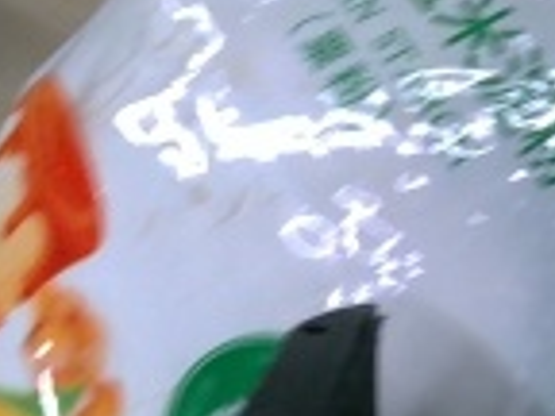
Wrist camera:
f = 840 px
distance camera to the point at [510, 21]:
0.121 m.
distance camera to the point at [522, 136]:
0.114 m.
distance camera to the point at [13, 152]:
0.127 m.
distance camera to the point at [337, 82]:
0.128 m.
distance camera to the point at [395, 171]:
0.112 m.
distance camera to the point at [79, 94]:
0.131 m.
distance camera to the point at [105, 313]:
0.121 m.
